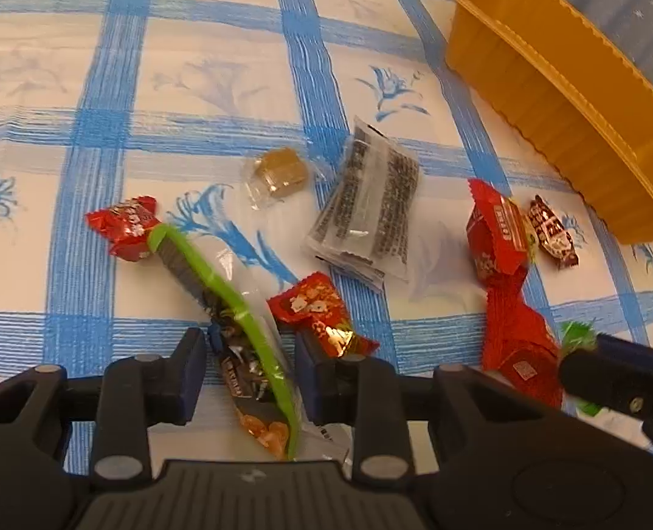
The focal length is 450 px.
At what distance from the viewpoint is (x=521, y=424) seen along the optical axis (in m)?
0.07

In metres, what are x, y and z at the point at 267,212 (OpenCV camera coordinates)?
(-0.027, -0.024, 0.208)

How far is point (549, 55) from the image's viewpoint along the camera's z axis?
0.39 m

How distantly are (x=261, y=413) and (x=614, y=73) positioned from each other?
0.46 metres

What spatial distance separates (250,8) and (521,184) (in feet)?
0.73

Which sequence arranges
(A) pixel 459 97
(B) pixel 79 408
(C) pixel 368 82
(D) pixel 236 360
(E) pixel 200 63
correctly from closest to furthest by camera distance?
(B) pixel 79 408
(D) pixel 236 360
(E) pixel 200 63
(C) pixel 368 82
(A) pixel 459 97

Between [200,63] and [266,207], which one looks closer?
[266,207]

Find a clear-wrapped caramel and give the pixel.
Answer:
[279,172]

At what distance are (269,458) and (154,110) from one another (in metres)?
0.17

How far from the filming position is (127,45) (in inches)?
8.71

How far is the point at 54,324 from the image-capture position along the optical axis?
0.492 ft

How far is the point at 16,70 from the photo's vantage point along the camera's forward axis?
0.19 meters

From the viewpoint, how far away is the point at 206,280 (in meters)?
0.15

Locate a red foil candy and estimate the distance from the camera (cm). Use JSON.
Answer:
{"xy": [322, 315], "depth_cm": 17.3}

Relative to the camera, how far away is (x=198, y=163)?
0.675ft

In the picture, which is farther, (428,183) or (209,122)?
(428,183)

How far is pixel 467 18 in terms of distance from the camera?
0.27 meters

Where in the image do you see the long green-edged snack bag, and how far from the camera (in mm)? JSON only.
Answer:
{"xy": [228, 324], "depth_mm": 147}

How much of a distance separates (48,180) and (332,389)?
158 mm

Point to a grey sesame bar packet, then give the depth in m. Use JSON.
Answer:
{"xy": [371, 203], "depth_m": 0.204}

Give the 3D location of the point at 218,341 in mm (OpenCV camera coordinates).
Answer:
(-36, 26, 148)
